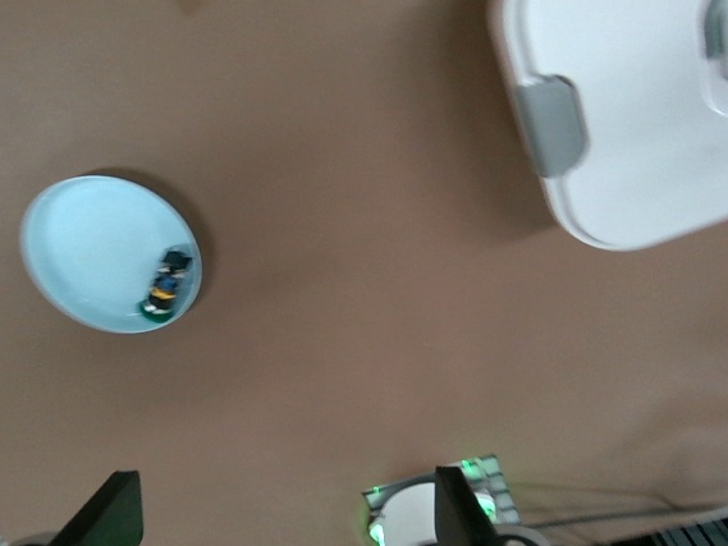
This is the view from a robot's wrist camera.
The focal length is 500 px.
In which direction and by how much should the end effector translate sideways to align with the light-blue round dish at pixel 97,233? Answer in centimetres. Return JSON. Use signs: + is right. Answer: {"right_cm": -23.1}
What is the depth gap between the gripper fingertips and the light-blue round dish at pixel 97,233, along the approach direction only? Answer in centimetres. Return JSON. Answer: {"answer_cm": 37.4}
